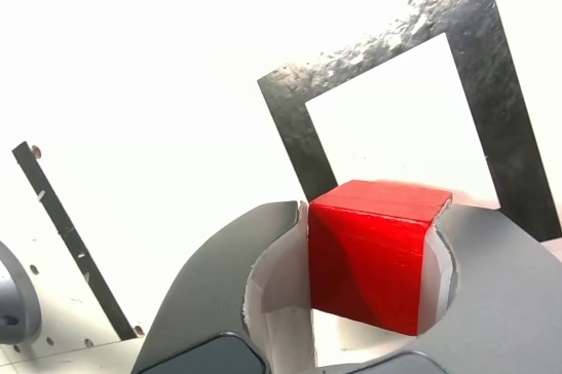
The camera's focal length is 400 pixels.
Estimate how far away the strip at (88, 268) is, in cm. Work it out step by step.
Real span ≈ 15.0 cm
Edges: (18, 146), (128, 338)
Apparent span = √((128 − 18)² + (338 − 146)²) = 221 px
Distance from the camera = focal length × real span ÷ apparent span = 400 × 15.0 ÷ 221 = 27.1 cm
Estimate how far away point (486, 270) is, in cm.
7.7
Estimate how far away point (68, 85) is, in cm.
22.6
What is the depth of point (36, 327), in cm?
33.0
